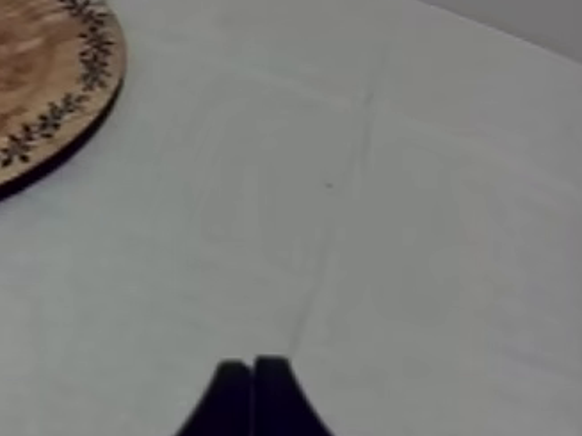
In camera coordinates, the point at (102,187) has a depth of 361 mm.
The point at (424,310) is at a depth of 352 mm.
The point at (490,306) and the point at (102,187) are 219 mm apart.
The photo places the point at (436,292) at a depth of 364 mm.
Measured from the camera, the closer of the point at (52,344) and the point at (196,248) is the point at (52,344).
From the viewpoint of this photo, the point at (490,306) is 365 mm away.
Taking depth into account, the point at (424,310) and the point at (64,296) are 180 mm apart.
